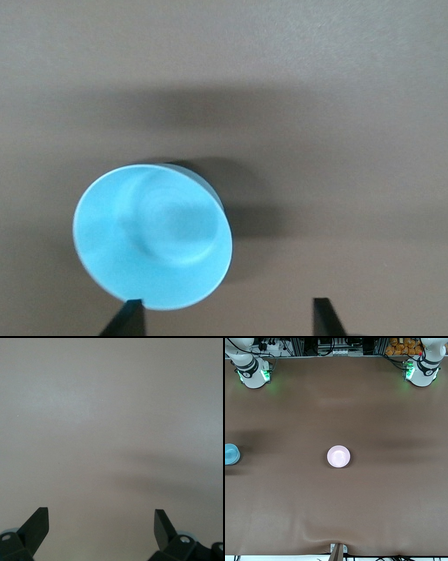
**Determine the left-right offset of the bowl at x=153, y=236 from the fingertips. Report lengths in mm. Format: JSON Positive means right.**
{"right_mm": -76}

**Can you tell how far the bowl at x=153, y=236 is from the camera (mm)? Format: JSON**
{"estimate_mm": 305}

